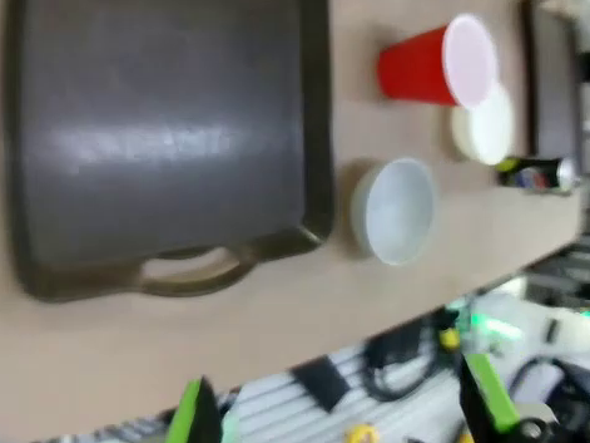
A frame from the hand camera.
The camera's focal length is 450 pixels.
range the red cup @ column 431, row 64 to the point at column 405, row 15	13.8 cm
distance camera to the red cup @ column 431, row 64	40.2 cm
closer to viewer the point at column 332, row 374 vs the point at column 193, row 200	The point at column 193, row 200
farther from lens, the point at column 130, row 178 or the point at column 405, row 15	The point at column 405, row 15
